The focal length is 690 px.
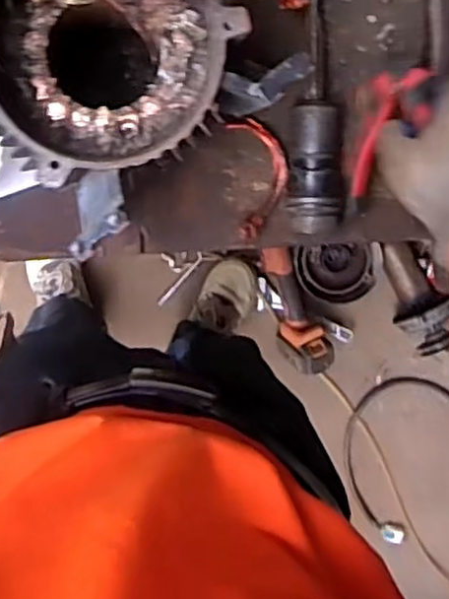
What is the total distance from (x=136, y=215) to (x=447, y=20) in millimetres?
302

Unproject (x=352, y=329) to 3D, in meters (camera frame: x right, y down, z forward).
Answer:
(0.245, 0.047, 1.356)

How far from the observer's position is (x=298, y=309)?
1301 millimetres

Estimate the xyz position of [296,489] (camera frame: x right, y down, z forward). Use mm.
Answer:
(45, 113, 457)

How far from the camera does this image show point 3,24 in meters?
0.38

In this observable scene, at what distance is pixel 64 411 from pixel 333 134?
11.65 inches

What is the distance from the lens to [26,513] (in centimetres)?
37.5

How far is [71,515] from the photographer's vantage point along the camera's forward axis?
37.3cm

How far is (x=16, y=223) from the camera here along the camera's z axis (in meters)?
0.55

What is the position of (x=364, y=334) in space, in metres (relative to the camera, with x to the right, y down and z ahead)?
(0.271, 0.057, 1.365)

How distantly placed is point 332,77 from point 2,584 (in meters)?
0.43

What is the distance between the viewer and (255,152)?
567mm

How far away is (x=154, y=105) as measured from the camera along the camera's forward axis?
1.336ft

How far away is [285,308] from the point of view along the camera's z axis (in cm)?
130.4

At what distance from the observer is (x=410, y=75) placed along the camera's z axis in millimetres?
503
